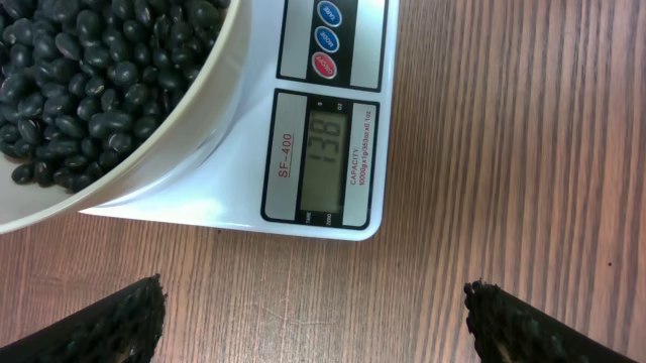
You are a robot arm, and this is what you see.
Sideways distance, fingertips to the white bowl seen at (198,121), in inches? Positive means right. -> -1.5
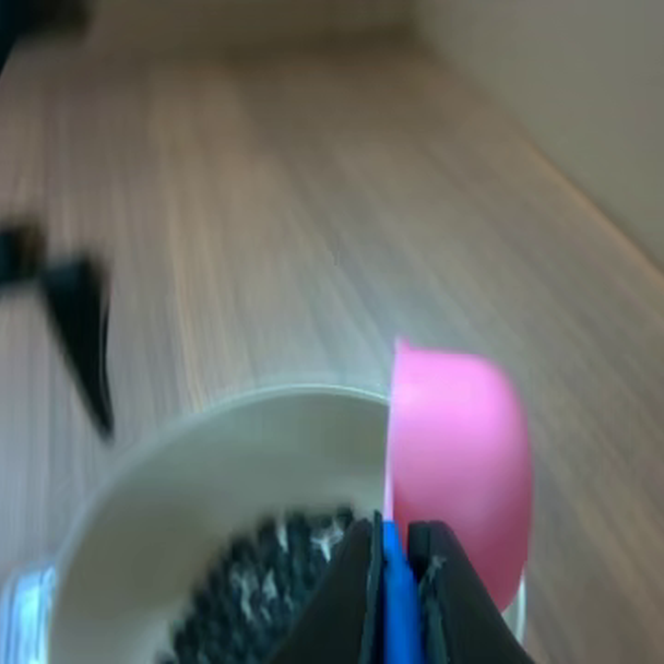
Sideways distance, fingertips to the pink scoop, in inches? Use signs: + is right. -> 0.4
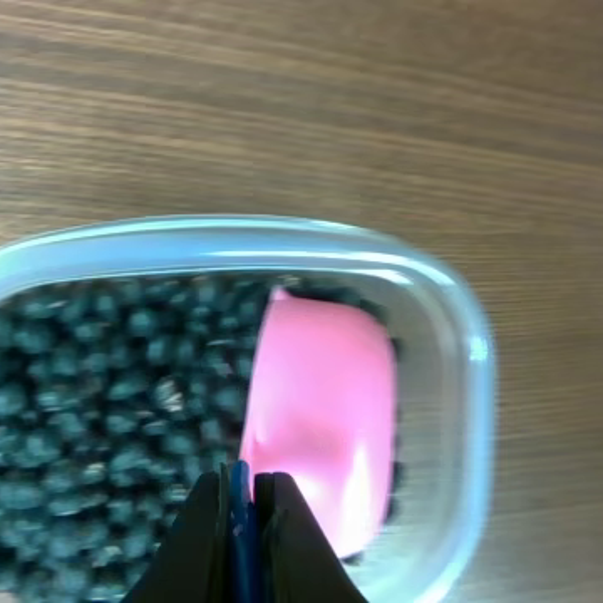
Sideways distance, fingertips to the bowl seen at (288,240), in inches? Use signs: + is right. -> 0.4
